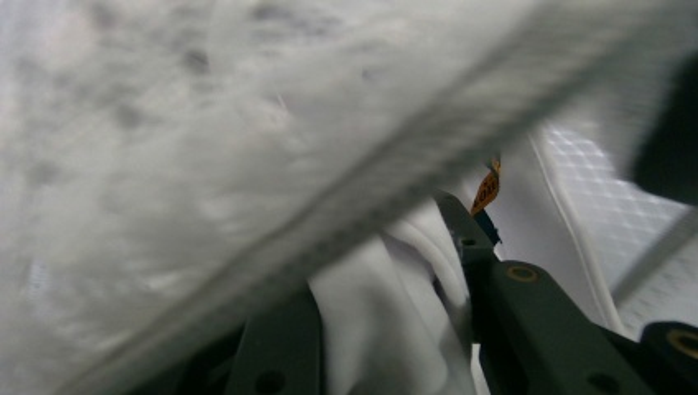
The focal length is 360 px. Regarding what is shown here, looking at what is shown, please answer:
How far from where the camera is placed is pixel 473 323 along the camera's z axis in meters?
0.073

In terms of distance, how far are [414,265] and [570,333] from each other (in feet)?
0.094

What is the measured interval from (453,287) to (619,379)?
0.029 meters

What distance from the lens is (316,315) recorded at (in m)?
0.062

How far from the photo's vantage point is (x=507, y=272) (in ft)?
0.232

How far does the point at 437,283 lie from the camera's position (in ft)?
0.235

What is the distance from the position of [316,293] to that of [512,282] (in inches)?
1.46

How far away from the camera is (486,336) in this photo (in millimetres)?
70

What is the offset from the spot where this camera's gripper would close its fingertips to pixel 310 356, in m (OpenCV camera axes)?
(-0.015, 0.016, -0.061)

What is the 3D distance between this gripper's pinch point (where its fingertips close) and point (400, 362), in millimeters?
58

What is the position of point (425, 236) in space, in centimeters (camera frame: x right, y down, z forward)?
(1.6, 0.8, 7.4)

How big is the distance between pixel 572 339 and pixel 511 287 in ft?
0.044

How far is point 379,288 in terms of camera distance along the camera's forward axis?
0.065 meters

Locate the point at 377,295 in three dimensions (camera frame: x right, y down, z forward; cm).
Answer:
(0.5, 1.8, 6.5)

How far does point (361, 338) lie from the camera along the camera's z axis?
61 millimetres

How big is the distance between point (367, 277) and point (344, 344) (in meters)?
0.013

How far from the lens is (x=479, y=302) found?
7.2 cm

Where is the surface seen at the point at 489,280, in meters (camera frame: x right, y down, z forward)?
(0.027, 0.016, 0.069)

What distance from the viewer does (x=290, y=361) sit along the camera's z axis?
0.052 meters
